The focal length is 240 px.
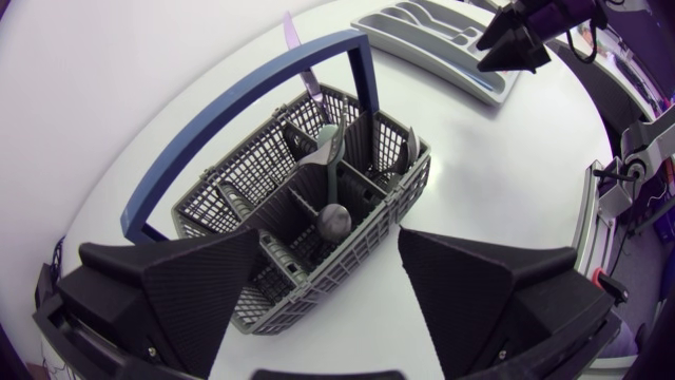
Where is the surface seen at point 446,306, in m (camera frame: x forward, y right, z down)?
(0.064, 0.040, 0.045)

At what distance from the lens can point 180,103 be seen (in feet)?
1.689

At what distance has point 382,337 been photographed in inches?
8.55

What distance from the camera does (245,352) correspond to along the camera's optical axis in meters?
0.225

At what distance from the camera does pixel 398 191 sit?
18.1 cm

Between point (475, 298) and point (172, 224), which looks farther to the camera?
point (172, 224)

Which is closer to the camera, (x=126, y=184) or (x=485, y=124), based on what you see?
(x=485, y=124)

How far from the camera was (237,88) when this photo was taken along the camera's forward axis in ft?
0.389

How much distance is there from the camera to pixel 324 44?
5.32 inches

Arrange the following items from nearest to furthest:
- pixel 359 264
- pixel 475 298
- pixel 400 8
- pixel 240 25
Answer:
pixel 475 298 < pixel 359 264 < pixel 400 8 < pixel 240 25

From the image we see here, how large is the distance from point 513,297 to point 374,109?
20.4 centimetres

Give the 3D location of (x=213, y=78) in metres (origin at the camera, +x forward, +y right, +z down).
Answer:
(0.540, -0.297, -0.244)

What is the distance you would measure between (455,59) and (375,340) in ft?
1.689

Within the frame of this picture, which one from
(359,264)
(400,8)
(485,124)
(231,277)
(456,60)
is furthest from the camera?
(400,8)

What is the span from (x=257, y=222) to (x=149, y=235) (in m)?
0.101

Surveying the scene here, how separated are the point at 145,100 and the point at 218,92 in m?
0.237

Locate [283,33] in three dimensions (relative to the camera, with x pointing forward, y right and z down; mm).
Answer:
(599, -128, -400)

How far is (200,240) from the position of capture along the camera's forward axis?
0.218ft

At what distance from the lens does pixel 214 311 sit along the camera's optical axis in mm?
63

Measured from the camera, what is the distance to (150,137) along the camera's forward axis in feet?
1.556

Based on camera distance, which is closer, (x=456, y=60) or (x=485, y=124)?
(x=485, y=124)

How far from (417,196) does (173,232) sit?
14.57 inches

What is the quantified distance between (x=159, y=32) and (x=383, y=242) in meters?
0.666
